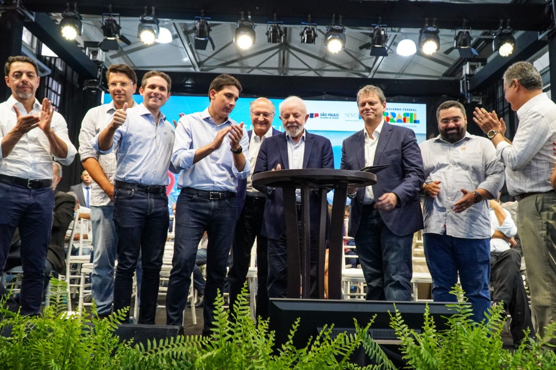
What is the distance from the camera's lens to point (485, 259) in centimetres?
250

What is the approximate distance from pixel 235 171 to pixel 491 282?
7.25 ft

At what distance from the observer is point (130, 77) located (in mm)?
3034

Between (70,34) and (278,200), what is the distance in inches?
175

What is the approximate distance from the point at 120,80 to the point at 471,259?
2254mm

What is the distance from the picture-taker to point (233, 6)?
227 inches

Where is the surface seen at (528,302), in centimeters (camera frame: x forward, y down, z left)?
(337, 82, -174)

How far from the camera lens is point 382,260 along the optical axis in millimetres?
2523

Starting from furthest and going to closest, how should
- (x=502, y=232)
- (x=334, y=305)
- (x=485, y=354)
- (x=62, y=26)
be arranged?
1. (x=62, y=26)
2. (x=502, y=232)
3. (x=334, y=305)
4. (x=485, y=354)

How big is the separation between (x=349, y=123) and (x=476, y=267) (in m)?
5.87

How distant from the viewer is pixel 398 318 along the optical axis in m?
0.99

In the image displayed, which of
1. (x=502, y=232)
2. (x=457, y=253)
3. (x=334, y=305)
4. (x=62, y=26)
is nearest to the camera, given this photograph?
(x=334, y=305)

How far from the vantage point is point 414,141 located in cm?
260

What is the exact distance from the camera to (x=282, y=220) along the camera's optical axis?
2578mm

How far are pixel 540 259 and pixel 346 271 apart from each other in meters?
1.59

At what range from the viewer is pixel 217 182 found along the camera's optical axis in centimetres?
258

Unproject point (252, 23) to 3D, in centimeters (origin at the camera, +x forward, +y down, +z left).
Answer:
(581, -193, 31)

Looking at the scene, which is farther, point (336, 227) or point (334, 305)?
point (336, 227)

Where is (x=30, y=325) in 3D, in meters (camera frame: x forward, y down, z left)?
(1.07, 0.30, 0.53)

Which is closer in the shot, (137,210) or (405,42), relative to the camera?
(137,210)

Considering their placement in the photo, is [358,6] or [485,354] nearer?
[485,354]

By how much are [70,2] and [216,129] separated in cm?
396

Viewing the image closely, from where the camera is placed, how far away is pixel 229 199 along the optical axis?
8.56 ft
